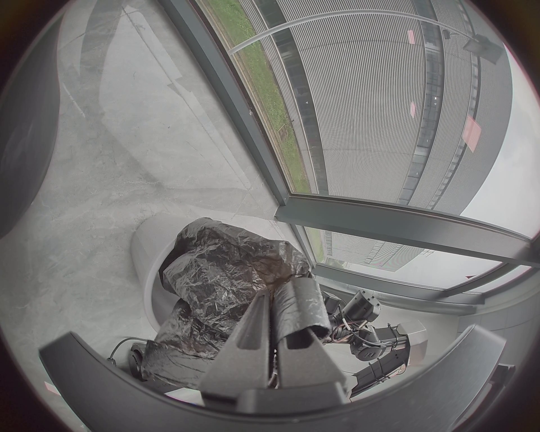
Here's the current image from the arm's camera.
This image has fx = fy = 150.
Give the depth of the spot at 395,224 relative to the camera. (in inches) Approx. 21.5 inches
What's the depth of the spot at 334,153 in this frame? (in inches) Approx. 20.6 inches
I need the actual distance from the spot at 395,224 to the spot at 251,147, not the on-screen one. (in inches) Approx. 28.4 inches
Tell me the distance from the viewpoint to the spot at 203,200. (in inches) Approx. 17.2 inches
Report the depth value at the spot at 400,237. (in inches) Approx. 20.2 inches
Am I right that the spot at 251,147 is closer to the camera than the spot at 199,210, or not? No
